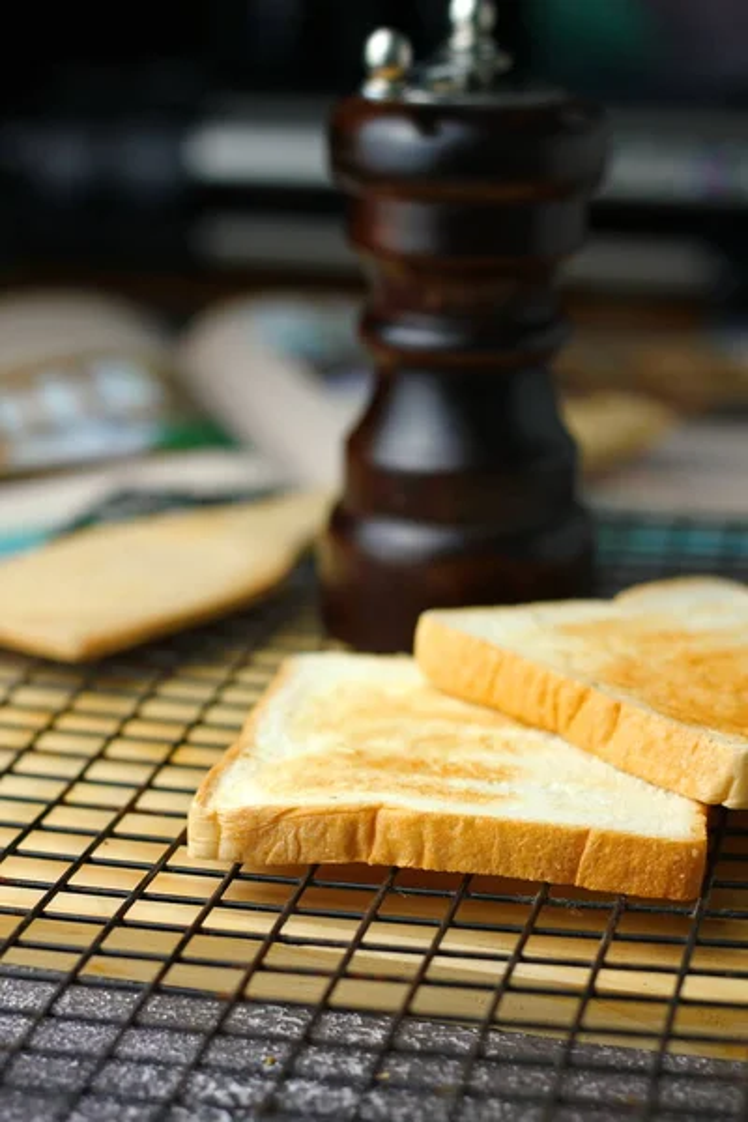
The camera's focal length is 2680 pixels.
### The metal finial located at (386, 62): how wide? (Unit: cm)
Approx. 1.1 centimetres.

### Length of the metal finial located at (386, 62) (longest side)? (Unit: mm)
Approx. 16 millimetres.

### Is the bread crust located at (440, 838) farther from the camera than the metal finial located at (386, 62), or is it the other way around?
The metal finial.

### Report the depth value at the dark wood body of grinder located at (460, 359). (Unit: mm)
Approx. 639 millimetres.

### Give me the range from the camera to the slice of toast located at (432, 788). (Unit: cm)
Approx. 53.7 centimetres.

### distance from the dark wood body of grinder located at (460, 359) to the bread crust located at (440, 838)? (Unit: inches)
Approx. 6.1 inches.

